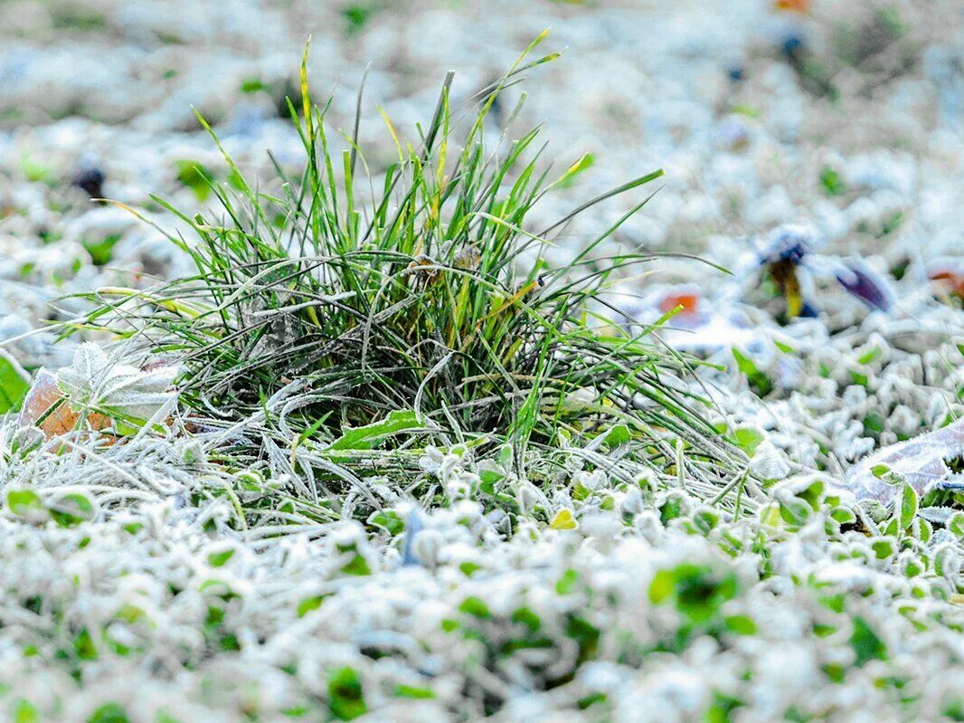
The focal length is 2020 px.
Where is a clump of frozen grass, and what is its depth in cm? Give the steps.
Location: (412, 314)
Edge pixels: (106, 290), (685, 366)
Size in the image = sqrt((685 - 106)**2 + (366 - 290)**2) = 584 px
Actual size ~ 25.0 cm
Distance from the camera = focal length * actual size / size in the image = 2020 * 25.0 / 584 = 86.5 cm
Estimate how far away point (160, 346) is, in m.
0.879
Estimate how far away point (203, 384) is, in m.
0.860
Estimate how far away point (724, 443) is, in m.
0.875
